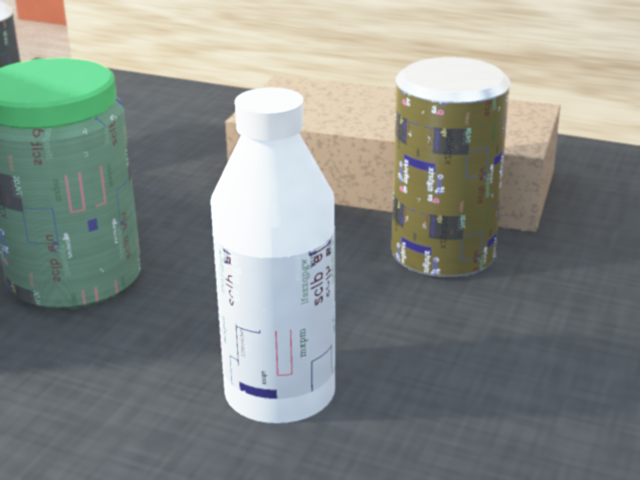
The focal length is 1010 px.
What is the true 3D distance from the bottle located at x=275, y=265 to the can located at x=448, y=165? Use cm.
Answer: about 16.3 cm
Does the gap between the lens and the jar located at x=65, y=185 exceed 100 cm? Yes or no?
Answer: no
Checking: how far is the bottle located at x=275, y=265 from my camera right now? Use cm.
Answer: about 46.2 cm
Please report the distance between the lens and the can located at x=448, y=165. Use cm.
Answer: about 58.3 cm
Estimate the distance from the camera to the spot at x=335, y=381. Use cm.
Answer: about 53.5 cm
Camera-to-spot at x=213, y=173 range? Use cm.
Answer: about 76.0 cm
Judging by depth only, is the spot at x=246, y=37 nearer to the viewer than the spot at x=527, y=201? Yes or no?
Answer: no
